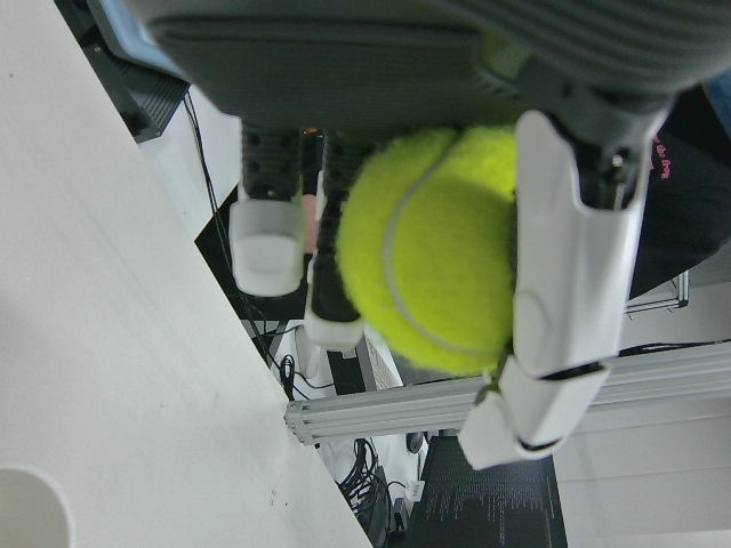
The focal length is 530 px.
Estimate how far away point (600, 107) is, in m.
0.069
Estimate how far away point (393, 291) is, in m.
0.110
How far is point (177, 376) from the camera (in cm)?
49.7
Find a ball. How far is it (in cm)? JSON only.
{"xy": [434, 252], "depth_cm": 10.4}
